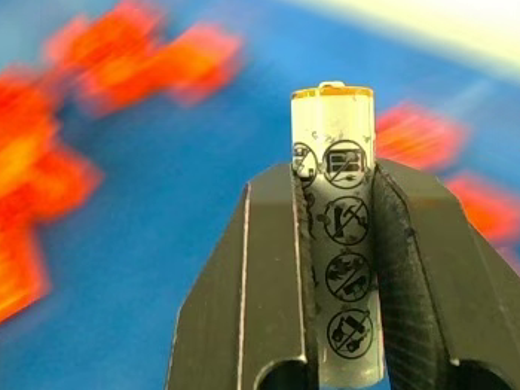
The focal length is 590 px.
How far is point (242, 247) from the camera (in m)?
0.071
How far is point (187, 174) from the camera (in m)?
0.254
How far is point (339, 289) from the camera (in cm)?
9.0
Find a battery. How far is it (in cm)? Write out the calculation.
Location: (332, 113)
Endpoints: (331, 82), (343, 387)
Apparent size = √((343 − 331)² + (387 − 82)²) = 305 px
Actual size ≈ 4.8 cm
Distance from the camera = focal length × actual size ÷ apparent size = 590 × 4.8 ÷ 305 = 9.3 cm
